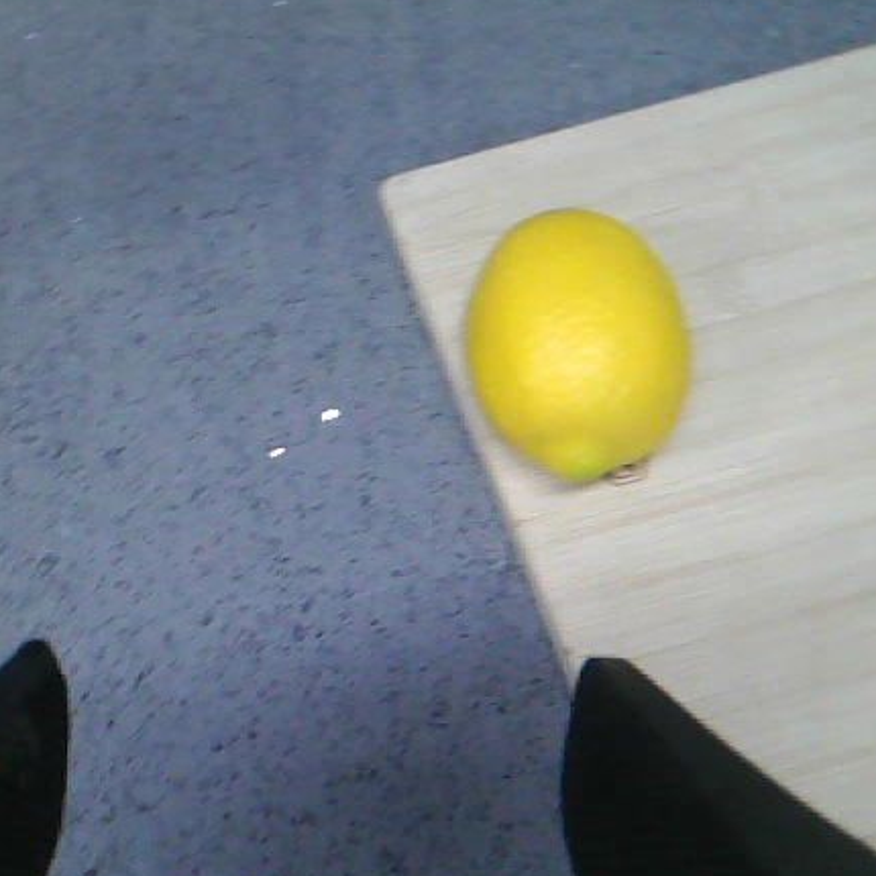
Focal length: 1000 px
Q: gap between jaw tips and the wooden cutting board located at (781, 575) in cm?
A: 23.3
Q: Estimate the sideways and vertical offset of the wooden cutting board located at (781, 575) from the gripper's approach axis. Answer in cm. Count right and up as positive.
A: 14.0, -7.4
